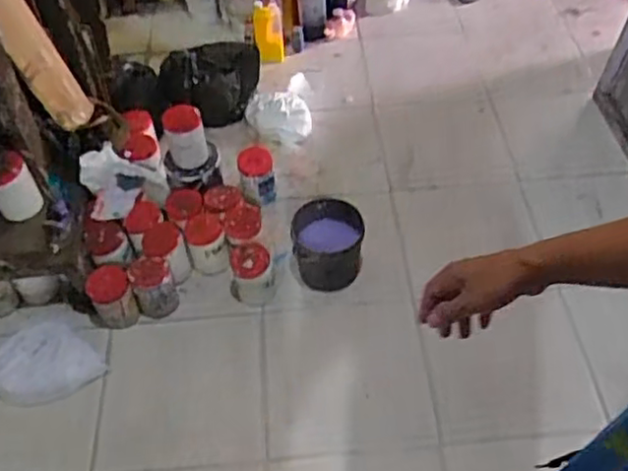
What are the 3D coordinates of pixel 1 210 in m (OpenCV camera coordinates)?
(-0.786, -0.063, 1.682)

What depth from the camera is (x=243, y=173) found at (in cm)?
198.8

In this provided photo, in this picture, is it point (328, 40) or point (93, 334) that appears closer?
point (93, 334)

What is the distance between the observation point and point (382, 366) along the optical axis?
1.74 m

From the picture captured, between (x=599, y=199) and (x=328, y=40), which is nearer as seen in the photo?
(x=599, y=199)

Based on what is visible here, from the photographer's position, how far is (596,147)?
2239mm

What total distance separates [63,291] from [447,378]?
1.07 metres

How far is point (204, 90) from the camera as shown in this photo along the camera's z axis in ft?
7.29

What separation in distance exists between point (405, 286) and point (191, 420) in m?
0.70

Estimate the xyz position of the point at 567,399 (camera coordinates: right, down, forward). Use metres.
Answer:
(0.603, 0.390, 1.555)

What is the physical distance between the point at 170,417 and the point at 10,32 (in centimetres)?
101.8

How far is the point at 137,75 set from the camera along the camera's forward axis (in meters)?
2.20

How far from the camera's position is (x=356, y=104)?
254.7 centimetres

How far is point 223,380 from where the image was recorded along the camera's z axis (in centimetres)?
169.3

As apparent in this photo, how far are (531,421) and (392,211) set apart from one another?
770 millimetres

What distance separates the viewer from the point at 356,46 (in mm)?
2785

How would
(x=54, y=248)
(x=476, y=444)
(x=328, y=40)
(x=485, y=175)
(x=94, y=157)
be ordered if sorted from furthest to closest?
(x=328, y=40) → (x=485, y=175) → (x=94, y=157) → (x=54, y=248) → (x=476, y=444)

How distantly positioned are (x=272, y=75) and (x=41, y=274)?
120.1 centimetres

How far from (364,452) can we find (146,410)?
54.6 centimetres

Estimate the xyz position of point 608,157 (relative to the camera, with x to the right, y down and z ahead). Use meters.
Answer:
(0.981, -0.261, 2.184)

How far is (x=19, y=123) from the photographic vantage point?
64.26 inches

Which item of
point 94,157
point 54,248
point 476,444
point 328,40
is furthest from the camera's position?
point 328,40

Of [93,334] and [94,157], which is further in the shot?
[94,157]
